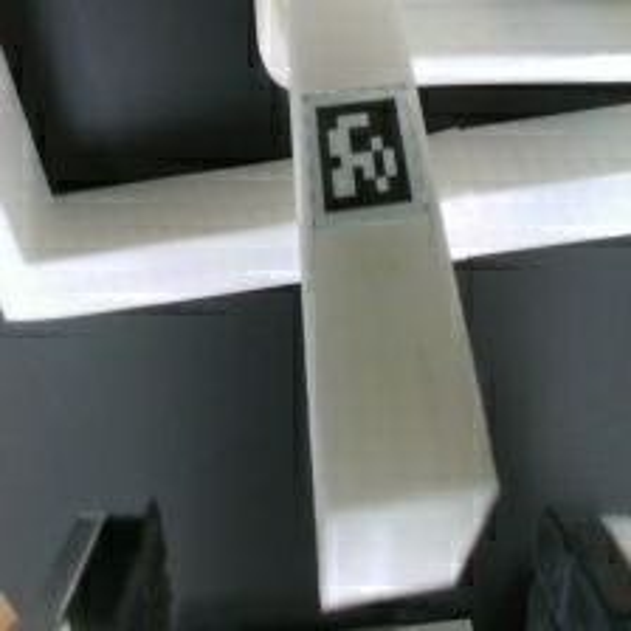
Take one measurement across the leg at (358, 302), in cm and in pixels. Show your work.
Actual size ~ 3.2 cm
Edges: (301, 306), (458, 296)
Size in pixels = sqrt((458 - 301)**2 + (306 - 296)**2) = 157 px
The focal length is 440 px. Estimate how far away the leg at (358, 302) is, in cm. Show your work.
Distance from the camera = focal length * actual size / size in pixels = 440 * 3.2 / 157 = 9.0 cm
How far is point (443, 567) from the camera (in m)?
0.087
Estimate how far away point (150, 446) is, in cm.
31.2
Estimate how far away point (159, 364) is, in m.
0.280
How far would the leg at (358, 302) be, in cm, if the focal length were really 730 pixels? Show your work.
Distance from the camera = focal length * actual size / size in pixels = 730 * 3.2 / 157 = 14.9 cm
